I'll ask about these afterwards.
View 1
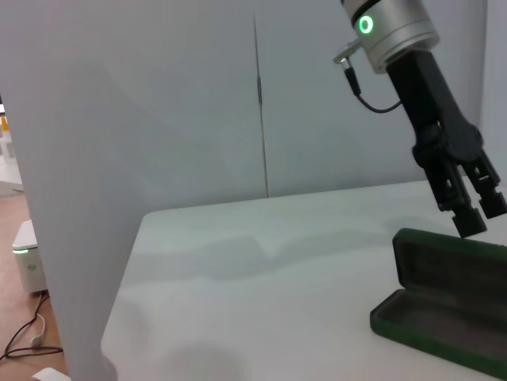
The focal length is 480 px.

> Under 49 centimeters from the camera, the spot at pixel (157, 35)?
no
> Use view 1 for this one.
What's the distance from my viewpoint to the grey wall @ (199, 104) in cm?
75.2 centimeters from the camera.
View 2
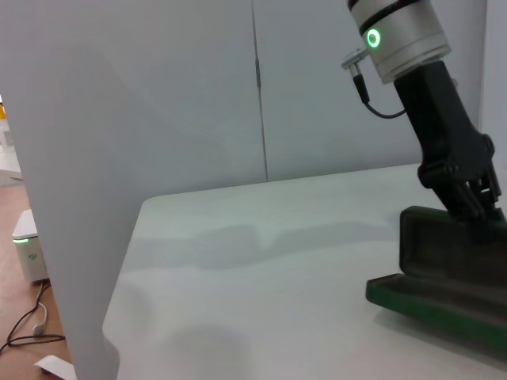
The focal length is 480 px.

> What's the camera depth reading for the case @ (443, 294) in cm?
39.8 centimeters.
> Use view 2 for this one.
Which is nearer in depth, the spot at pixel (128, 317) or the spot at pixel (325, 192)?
The spot at pixel (128, 317), it seems.
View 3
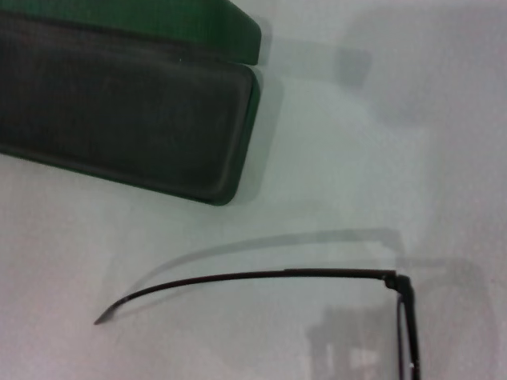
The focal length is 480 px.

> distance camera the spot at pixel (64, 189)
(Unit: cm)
It's about 22.8 centimeters away.
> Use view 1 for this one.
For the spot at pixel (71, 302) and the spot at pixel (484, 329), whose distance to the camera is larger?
The spot at pixel (71, 302) is more distant.
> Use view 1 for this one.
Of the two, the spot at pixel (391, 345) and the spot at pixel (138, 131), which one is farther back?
That would be the spot at pixel (138, 131).
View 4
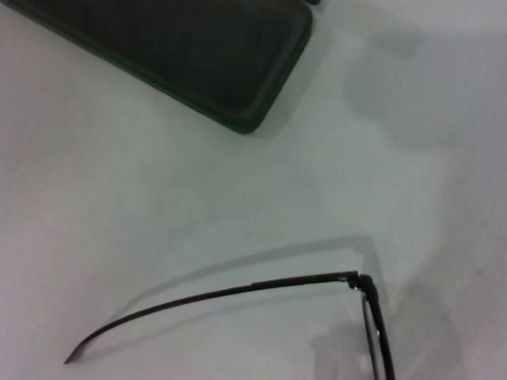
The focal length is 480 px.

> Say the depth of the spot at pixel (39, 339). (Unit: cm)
Looks like 20.7 centimeters.
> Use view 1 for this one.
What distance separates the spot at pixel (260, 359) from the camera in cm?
41.1 centimeters, roughly.
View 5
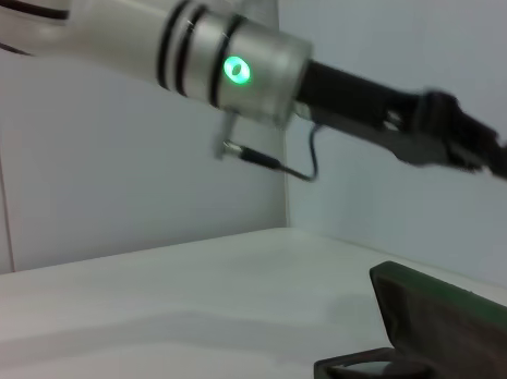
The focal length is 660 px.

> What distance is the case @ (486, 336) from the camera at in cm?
It's roughly 34.5 centimeters from the lens.
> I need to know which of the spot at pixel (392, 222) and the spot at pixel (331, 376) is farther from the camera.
The spot at pixel (392, 222) is more distant.
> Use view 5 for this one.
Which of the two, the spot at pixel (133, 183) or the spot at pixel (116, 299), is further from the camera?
The spot at pixel (133, 183) sits farther back.
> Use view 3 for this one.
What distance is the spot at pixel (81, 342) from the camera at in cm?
21.6 centimeters or so.
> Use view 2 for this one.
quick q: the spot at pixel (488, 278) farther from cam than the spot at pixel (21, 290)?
no
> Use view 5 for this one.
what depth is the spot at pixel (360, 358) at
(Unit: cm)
About 44.2 centimeters from the camera.
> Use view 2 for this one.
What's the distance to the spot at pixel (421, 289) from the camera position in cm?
I'd say 40.8 centimeters.
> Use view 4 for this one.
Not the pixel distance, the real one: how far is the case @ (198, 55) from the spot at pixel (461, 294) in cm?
Roughly 14.9 centimeters in a straight line.
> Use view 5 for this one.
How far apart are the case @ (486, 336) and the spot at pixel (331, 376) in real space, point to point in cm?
Roughly 11.7 centimeters in a straight line.
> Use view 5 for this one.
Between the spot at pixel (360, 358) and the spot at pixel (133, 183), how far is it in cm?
Straight line: 47.4 centimeters.
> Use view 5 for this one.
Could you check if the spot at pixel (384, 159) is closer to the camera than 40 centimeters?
no
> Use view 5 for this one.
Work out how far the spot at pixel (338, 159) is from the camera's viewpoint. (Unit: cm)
Depth: 82.0 centimeters.
